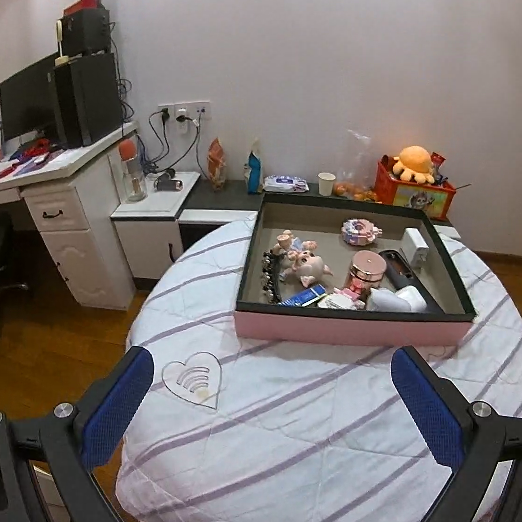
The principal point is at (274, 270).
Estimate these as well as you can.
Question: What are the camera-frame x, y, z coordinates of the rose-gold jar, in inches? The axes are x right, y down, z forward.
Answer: (4.4, 0.3, 12.8)

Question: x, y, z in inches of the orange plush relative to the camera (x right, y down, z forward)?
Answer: (23.4, -16.8, 40.0)

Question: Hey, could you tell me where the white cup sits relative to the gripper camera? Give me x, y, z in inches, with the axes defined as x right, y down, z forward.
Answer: (9.6, -14.4, 46.5)

